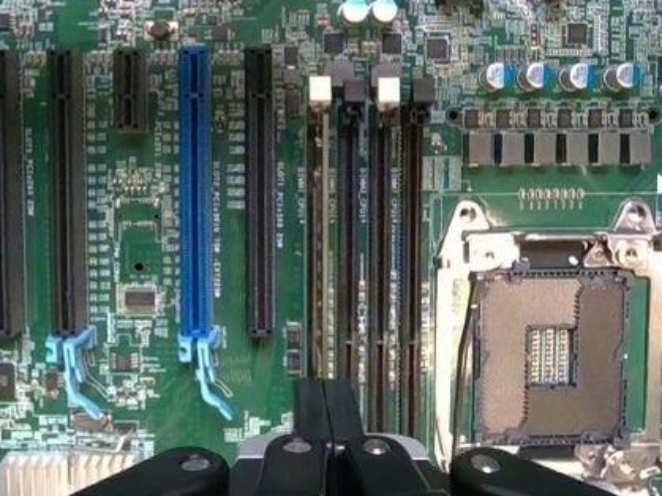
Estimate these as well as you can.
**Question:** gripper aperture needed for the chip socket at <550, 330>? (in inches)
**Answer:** Roughly 1.9 inches.

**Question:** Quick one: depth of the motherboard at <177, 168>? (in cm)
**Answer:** Estimated at 20.2 centimeters.

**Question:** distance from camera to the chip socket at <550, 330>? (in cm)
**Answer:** 20.4 centimeters or so.

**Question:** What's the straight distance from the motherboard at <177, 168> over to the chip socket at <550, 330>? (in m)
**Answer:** It's about 0.134 meters.

